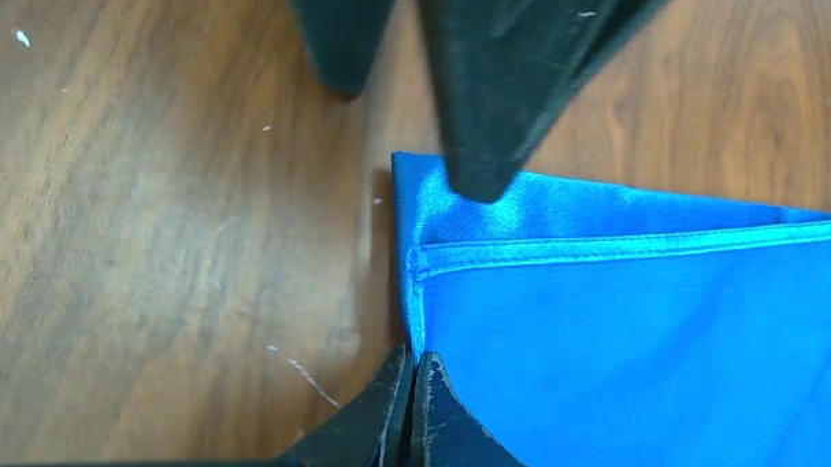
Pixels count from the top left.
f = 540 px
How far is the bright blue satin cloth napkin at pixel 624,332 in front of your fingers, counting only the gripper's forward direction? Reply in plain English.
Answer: The approach-axis offset between the TCP and the bright blue satin cloth napkin at pixel 624,332 is 2.7 centimeters.
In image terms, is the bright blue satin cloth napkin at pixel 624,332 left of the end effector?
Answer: no
